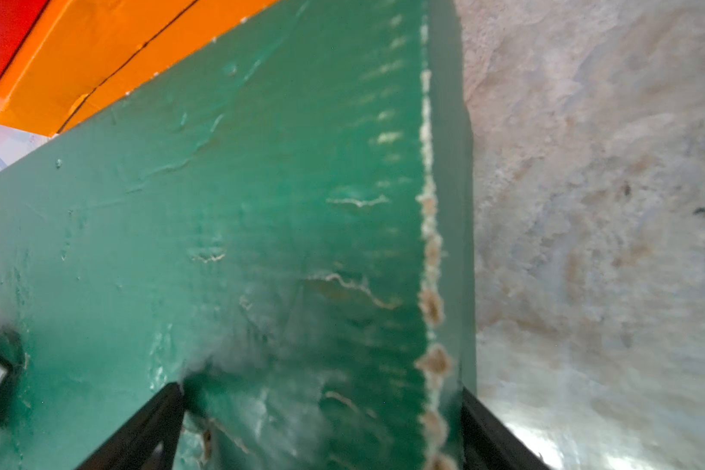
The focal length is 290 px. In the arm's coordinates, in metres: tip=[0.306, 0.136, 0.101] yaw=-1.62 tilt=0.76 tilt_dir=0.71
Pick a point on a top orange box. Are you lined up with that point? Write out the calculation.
Top orange box: at (118, 26)
Going straight down, the gripper lands at: (321, 398)
Gap right in the image: about -0.134 m
Gap up in the image: about 0.168 m
Image right, in the arm's axes = (cos(yaw), sin(yaw)) = (cos(-1.62), sin(-1.62)) = (-0.049, -0.999)
Image up, in the arm's axes = (-sin(yaw), cos(yaw)) = (0.999, -0.049)
Move = gap right * image right + gap up * image up = -0.134 * (-0.049, -0.999) + 0.168 * (0.999, -0.049) = (0.174, 0.126) m
Target = tip + move = (0.306, 0.136) + (0.174, 0.126) = (0.480, 0.262) m
Length of the move = sqrt(0.174^2 + 0.126^2) = 0.215 m
Lined up (within 0.02 m)? 0.215 >= 0.02, so no
